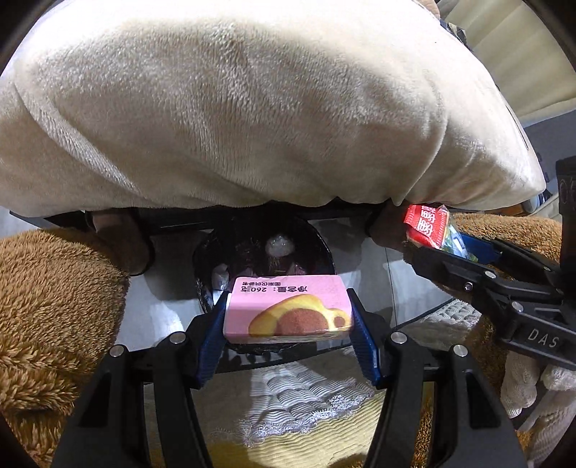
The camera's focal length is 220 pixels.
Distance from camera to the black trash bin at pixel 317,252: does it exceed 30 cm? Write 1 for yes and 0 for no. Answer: 1
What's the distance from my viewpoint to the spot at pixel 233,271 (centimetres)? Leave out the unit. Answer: 45.1
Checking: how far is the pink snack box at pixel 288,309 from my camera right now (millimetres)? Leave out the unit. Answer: 97
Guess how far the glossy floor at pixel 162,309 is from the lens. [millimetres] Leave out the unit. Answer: 418
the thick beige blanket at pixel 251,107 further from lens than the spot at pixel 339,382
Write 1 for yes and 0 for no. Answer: 0
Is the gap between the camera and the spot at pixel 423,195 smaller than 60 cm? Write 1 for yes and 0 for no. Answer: 1
